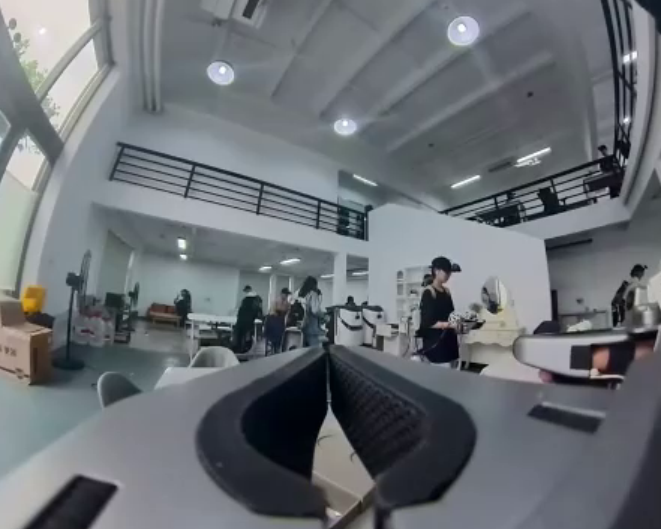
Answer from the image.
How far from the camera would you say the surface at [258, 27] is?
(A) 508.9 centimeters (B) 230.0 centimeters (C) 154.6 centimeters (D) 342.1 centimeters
B
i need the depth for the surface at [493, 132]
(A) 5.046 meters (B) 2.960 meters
A
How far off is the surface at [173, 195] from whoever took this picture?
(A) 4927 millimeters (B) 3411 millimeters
B
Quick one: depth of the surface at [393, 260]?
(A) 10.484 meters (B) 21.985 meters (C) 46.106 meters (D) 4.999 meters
D
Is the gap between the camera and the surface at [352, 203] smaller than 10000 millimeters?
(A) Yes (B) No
A
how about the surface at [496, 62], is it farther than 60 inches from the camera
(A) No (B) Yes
B
